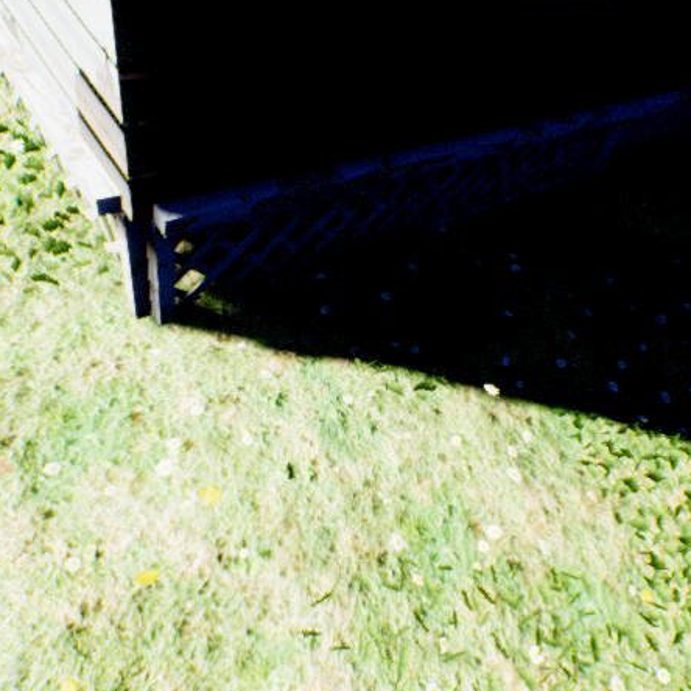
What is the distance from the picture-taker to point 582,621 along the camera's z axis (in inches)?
101

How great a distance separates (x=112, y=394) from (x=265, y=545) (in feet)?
3.88

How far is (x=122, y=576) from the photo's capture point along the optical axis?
7.16 ft

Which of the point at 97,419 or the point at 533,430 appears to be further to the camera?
the point at 533,430

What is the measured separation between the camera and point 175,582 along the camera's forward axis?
7.27ft

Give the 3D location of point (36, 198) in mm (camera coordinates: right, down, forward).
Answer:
(-2012, -953, 3403)

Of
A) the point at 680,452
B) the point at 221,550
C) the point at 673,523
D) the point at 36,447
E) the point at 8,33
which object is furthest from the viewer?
the point at 680,452

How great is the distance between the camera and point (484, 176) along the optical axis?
4.32m

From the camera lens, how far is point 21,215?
3299mm

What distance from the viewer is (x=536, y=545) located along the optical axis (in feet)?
9.02

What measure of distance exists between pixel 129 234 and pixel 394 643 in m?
2.35

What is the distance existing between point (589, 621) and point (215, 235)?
2.96 meters

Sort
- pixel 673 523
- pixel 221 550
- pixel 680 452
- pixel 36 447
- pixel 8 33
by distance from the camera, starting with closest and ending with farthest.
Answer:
pixel 221 550
pixel 36 447
pixel 8 33
pixel 673 523
pixel 680 452

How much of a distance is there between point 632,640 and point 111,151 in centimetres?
351

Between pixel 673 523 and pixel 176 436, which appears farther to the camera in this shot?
pixel 673 523

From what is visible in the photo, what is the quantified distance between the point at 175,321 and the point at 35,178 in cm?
142

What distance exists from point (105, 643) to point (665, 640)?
9.39 ft

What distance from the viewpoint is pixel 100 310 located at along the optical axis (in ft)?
10.0

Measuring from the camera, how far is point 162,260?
2.65 m

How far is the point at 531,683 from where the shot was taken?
2283 mm

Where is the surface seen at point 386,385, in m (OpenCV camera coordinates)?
(0.26, 0.25, 3.10)

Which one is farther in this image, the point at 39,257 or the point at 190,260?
the point at 39,257

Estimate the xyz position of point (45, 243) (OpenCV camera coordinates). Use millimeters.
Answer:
(-1807, -609, 3135)
